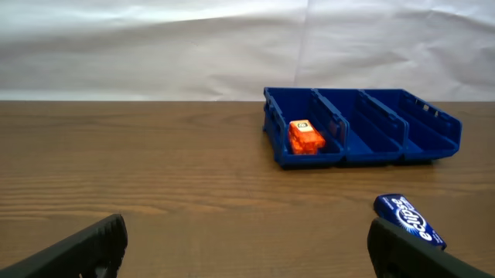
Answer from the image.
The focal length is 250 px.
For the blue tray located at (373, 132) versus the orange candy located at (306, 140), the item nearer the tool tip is the orange candy.
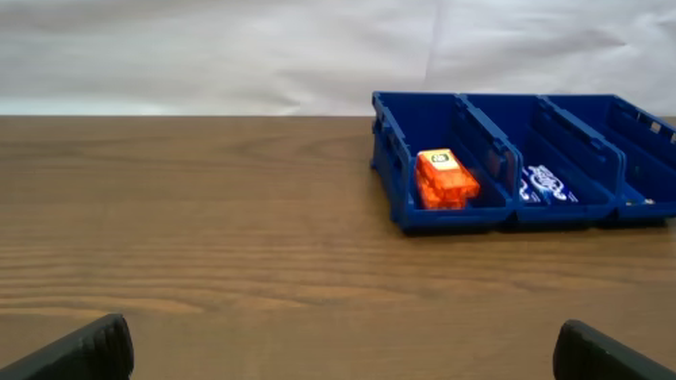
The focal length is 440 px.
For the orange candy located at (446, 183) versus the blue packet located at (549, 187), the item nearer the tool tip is the orange candy.
